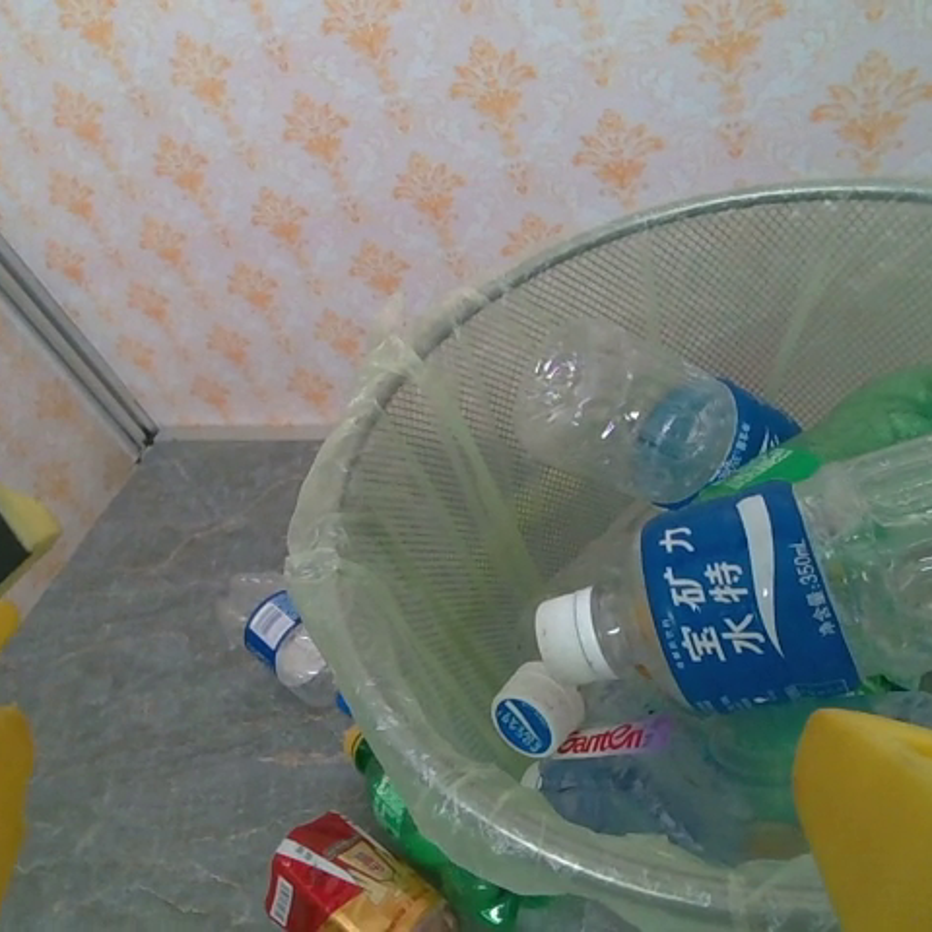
Query: In the camera image, the blue label at [748, 626] is absent from which side of the green bottle at [480, 901]: left or right?
[1] left [2] right
Result: [1] left
Query: Would nudging the small bottle at [614, 412] a little to the right in the camera's view make the gap between the small bottle at [614, 412] and the gripper larger or smaller?
[1] larger [2] smaller
Result: [1] larger
Query: If the camera were pointing due north, would the green bottle at [480, 901] be east or west of the blue label at [748, 626]?
[1] east [2] west
Result: [2] west
Query: Cropping away the upper part of the picture bit by bit, which of the green bottle at [480, 901] or the small bottle at [614, 412] is the last to remain?
[1] the small bottle [2] the green bottle
Result: [2] the green bottle
Query: If the photo were a map with north at the top, would the green bottle at [480, 901] be north of the blue label at [748, 626]?
[1] yes [2] no
Result: [2] no
